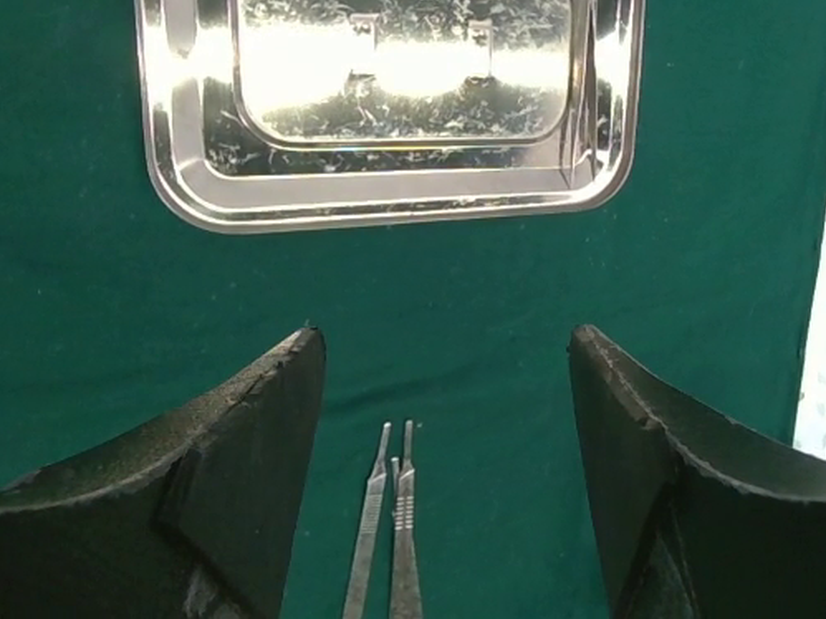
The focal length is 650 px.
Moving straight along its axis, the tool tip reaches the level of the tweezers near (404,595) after 0.7cm.
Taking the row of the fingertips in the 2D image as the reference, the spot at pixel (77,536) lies below it.
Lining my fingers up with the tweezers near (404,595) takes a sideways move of 3.7cm left.
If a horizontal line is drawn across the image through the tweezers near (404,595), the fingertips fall above it.
